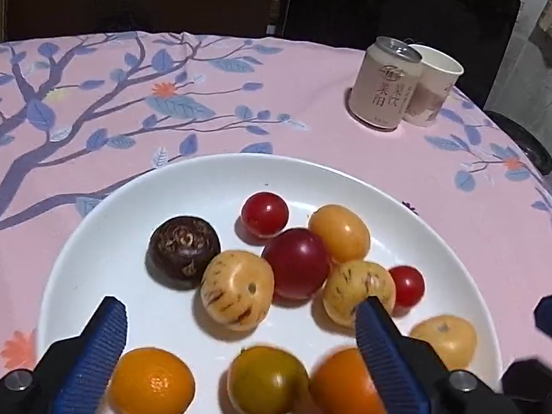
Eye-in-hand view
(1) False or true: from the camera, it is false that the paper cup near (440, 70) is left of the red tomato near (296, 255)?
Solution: True
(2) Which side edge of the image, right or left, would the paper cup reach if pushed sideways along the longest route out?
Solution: Left
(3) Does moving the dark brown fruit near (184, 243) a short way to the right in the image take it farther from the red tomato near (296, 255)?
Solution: No
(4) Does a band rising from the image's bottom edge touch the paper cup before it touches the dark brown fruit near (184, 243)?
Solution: No
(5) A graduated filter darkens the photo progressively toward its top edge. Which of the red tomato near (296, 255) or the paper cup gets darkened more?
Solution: The paper cup
